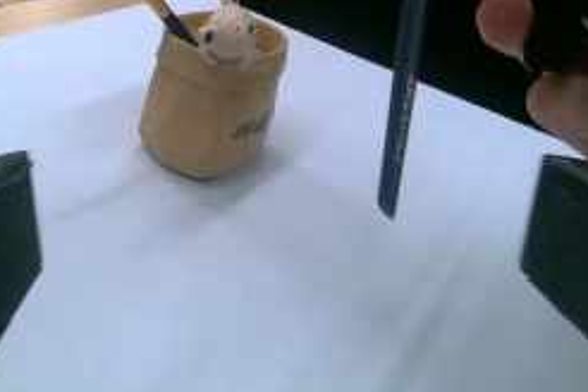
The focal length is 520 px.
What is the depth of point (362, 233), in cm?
29.6
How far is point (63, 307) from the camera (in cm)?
22.2
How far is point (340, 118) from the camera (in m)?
0.402
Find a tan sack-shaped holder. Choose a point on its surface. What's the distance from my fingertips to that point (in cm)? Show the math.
Where the fingertips would meet: at (271, 201), depth ≈ 11.4 cm
Tan sack-shaped holder: at (211, 101), depth ≈ 28.0 cm
Ahead = object depth − fingertip depth = 28.0 − 11.4 = 16.6 cm
Right of the fingertips ≈ -1.8 cm
Down from the fingertips ≈ -4.3 cm
Straight-line distance = √(ahead² + right² + down²) = √(16.6² + (-1.8)² + (-4.3)²) = 17.2 cm
